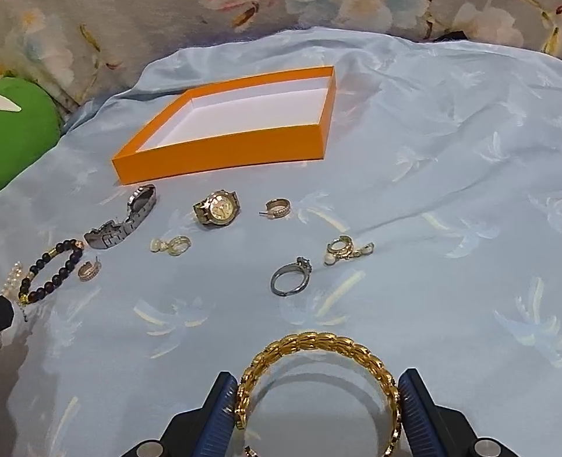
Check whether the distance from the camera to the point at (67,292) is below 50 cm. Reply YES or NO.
YES
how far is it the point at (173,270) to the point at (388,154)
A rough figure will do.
roughly 19 cm
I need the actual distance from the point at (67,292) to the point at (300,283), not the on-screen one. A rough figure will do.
roughly 17 cm
